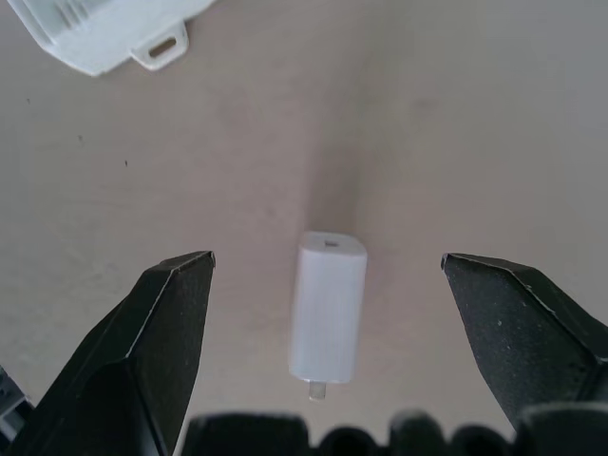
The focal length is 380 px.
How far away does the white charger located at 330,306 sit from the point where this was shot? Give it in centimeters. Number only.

12.4

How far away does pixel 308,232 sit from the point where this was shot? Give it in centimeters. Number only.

15.4

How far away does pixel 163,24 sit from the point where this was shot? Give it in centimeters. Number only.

13.5

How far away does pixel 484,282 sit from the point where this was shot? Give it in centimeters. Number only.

8.4

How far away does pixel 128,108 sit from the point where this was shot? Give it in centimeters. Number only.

14.6

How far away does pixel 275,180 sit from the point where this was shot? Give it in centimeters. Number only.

15.4

